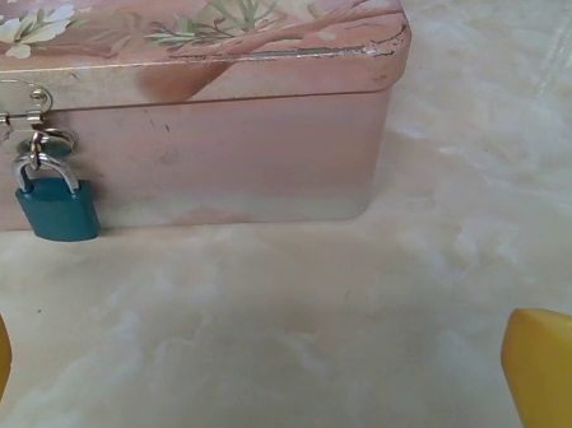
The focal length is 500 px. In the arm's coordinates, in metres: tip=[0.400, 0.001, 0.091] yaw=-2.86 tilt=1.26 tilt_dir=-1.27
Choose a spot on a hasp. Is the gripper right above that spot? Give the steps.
Hasp: at (18, 106)
Going straight down, the gripper lands: below the image
Error right in the image ≈ -0.073 m
Error up in the image ≈ 0.077 m
Image right, in the arm's axes = (cos(yaw), sin(yaw)) = (cos(-2.86), sin(-2.86)) = (-0.961, -0.278)
Image up, in the arm's axes = (-sin(yaw), cos(yaw)) = (0.278, -0.961)
Move = error right * image right + error up * image up = -0.073 * (-0.961, -0.278) + 0.077 * (0.278, -0.961) = (0.092, -0.054) m
New position = tip + move = (0.400, 0.001) + (0.092, -0.054) = (0.492, -0.053) m
Distance to move = sqrt(0.092^2 + (-0.054)^2) = 0.107 m
Lined up (within 0.02 m)? 0.107 >= 0.02, so no
